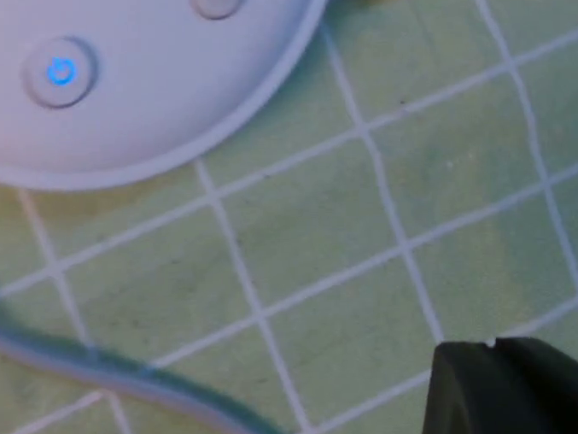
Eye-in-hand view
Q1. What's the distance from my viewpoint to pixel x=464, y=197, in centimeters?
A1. 25.4 centimeters

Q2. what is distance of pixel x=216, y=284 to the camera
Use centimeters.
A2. 23.2 centimeters

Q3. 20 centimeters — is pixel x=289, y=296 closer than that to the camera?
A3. no

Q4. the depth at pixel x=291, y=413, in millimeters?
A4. 246 millimeters

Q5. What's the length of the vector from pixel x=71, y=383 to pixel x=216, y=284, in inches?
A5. 2.0 inches

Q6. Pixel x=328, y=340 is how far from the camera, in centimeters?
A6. 24.7 centimeters

